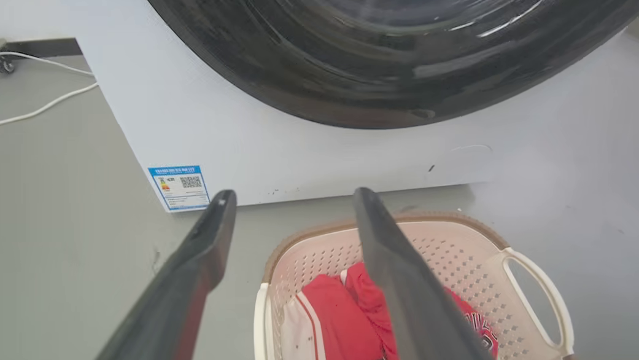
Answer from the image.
Ranking the spot at (482, 36) and the spot at (388, 139) by depth, the farther comes out as the spot at (388, 139).
Relative to the camera, the spot at (426, 236) sits at a depth of 419 millimetres.
The distance between the lens and the spot at (364, 174) is 542 millimetres.
